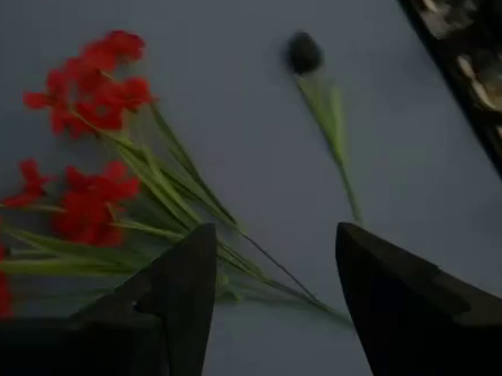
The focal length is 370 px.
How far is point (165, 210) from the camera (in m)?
0.269
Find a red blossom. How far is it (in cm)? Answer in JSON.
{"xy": [32, 192], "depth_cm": 22.4}
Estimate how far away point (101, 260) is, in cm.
23.3
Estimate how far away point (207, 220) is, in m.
0.294
